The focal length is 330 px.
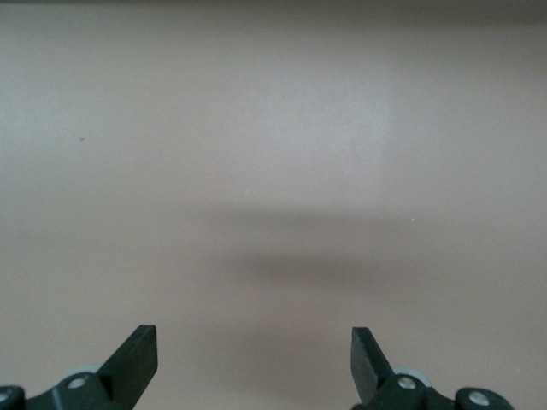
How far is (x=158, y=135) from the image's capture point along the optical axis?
56.5cm

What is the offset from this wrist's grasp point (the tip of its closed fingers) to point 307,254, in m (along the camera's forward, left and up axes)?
(0.398, -0.063, -0.016)

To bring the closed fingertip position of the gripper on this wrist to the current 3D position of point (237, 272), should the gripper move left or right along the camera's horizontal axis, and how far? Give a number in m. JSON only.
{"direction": "left", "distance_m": 0.058}

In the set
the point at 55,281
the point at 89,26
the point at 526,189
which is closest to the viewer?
the point at 526,189

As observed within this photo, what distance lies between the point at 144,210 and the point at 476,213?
555 mm

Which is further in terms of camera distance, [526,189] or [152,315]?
[152,315]

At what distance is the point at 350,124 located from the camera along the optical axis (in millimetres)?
523

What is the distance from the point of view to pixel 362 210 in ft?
1.771

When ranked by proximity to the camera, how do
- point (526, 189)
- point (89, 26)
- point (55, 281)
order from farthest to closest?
point (55, 281) > point (89, 26) > point (526, 189)

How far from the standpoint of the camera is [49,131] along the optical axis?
58.9 centimetres

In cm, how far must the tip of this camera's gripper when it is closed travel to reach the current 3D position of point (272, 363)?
48.7

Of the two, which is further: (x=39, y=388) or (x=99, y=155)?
(x=39, y=388)

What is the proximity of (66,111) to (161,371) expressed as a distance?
1.672 ft

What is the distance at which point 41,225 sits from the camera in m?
0.618

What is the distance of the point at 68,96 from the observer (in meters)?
0.575

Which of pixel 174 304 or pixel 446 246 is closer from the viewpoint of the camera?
pixel 446 246

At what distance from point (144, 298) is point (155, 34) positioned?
18.18 inches

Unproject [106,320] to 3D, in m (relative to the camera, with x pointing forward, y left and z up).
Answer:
(0.629, 0.325, -0.215)

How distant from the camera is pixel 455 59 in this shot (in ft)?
1.611

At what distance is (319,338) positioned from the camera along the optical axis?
1.905 ft

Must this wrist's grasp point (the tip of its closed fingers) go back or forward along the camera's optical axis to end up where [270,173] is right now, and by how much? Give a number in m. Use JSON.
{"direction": "forward", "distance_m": 0.386}

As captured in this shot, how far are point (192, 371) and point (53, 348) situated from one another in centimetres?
28.8

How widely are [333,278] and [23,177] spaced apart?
59.5cm

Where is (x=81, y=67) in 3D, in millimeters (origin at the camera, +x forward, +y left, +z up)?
(564, 335, 242)

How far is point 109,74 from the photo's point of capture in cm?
56.0

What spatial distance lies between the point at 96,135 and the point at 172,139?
14.1 centimetres

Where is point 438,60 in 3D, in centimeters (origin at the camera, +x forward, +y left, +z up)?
(49.4, -24.5, 22.3)
